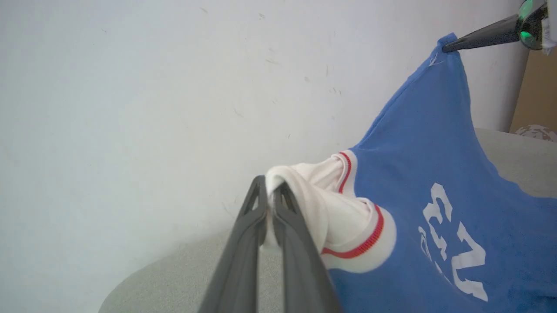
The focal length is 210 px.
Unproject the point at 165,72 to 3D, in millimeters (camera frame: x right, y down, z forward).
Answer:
(-254, -211, 481)

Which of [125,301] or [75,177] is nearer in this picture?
[125,301]

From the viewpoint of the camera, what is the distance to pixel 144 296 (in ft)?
1.206

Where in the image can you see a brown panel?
(537, 91)

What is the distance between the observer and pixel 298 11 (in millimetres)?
517

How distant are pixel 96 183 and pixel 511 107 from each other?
5.327ft

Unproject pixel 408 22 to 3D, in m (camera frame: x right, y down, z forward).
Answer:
(0.392, -0.428, 0.617)

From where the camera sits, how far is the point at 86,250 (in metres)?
0.569

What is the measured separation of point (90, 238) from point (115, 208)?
0.118 meters

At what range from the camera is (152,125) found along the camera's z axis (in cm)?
51.2

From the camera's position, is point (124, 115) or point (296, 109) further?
point (296, 109)

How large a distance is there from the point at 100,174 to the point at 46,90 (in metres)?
0.207

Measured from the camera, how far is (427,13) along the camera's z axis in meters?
0.623

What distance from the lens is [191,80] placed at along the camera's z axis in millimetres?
502

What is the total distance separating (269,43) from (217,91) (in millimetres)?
174

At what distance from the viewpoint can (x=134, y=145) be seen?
0.515 meters

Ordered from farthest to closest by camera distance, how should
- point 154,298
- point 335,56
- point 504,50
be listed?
point 504,50, point 335,56, point 154,298

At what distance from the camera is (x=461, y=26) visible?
0.680 meters
